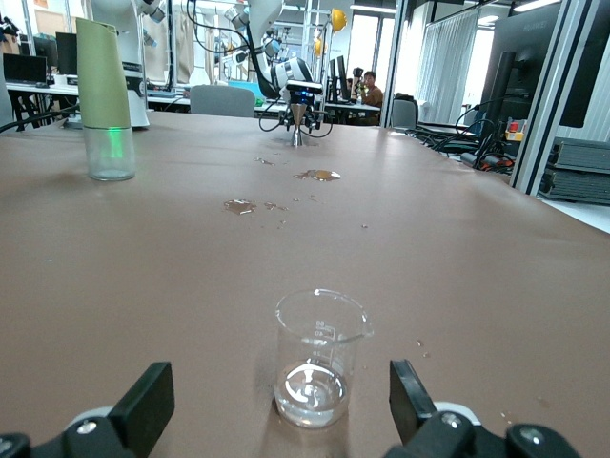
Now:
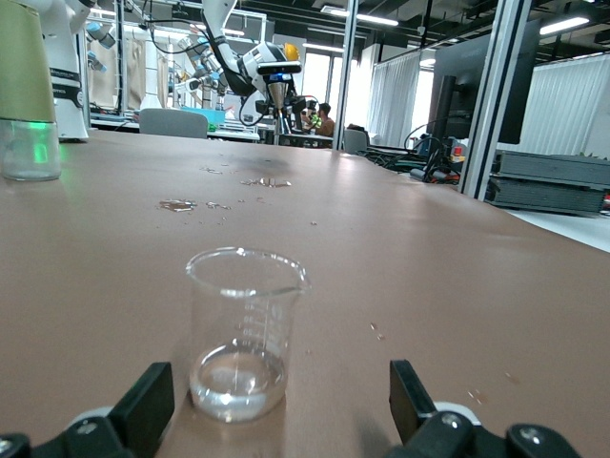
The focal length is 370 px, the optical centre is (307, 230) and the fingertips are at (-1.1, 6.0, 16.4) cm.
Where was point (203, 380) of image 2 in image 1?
[285, 393]
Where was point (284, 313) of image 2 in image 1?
[349, 346]
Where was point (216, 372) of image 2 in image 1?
[295, 387]
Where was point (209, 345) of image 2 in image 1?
[288, 364]
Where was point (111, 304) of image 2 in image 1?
[200, 314]
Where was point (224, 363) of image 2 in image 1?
[300, 379]
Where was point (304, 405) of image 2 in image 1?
[362, 416]
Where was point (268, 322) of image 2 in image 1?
[334, 347]
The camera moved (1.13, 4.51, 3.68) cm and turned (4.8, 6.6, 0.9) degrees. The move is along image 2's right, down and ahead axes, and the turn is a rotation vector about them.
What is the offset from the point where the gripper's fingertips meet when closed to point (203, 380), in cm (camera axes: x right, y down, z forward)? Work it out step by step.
Same point in image 1: (285, 393)
Lens distortion: small
Corrected for the turn = (285, 393) rotated by (-4.8, -6.6, -0.9) degrees = (243, 435)
Disparity in y = 435 - 380 = 55 px
Pixels from centre = 435 - 230 = 205 px
Depth = (focal length * move down - pixels from centre * move ahead) / disparity = (370 * 4.51 - 205 * 3.68) / 55 = (1668.7 - 754.4) / 55 = 914.3 / 55 = 16.6 cm
Right of the camera = (x - centre x) * depth / focal length = (203 - 307) * 16.6 / 370 = -4.7 cm
Down from the camera = (y - centre y) * depth / focal length = (380 - 230) * 16.6 / 370 = 6.7 cm
From the fingertips = (right, down, depth) - fingertips = (-4.7, 6.7, 16.6) - (-1.1, 6.0, 16.4) = (-3.6, 0.7, 0.2) cm
Is that point where the fingertips would close? maybe
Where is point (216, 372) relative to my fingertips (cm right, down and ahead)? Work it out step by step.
Same point in image 1: (295, 387)
Lens distortion: small
Corrected for the turn = (295, 387) rotated by (-4.8, -6.6, -0.9) degrees = (253, 427)
Disparity in y = 427 - 372 = 55 px
Pixels from centre = 427 - 230 = 197 px
Depth = (focal length * move down - pixels from centre * move ahead) / disparity = (370 * 4.51 - 197 * 3.68) / 55 = (1668.7 - 724.96) / 55 = 943.74 / 55 = 17.2 cm
Right of the camera = (x - centre x) * depth / focal length = (216 - 307) * 17.2 / 370 = -4.2 cm
Down from the camera = (y - centre y) * depth / focal length = (372 - 230) * 17.2 / 370 = 6.6 cm
From the fingertips = (right, down, depth) - fingertips = (-4.2, 6.6, 17.2) - (-1.1, 6.0, 16.4) = (-3.1, 0.6, 0.8) cm
Is that point where the fingertips would close? maybe
